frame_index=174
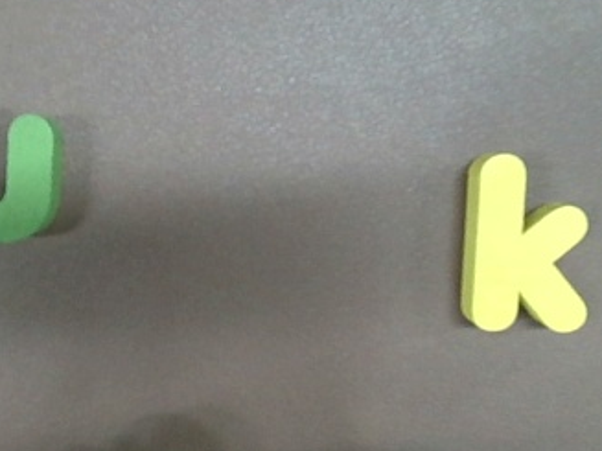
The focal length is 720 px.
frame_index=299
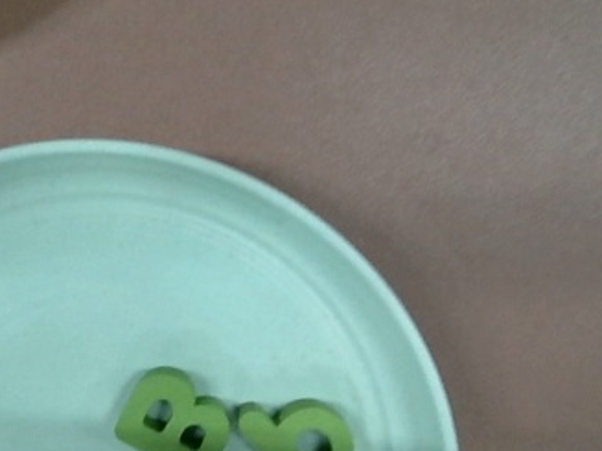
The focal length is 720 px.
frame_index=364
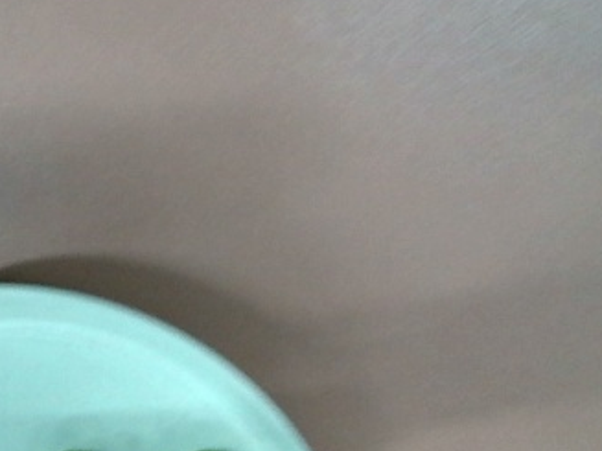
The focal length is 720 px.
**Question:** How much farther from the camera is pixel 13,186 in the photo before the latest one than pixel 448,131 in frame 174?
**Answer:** 4.7 cm

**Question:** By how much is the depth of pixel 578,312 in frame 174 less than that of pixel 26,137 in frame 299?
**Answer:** 6.4 cm

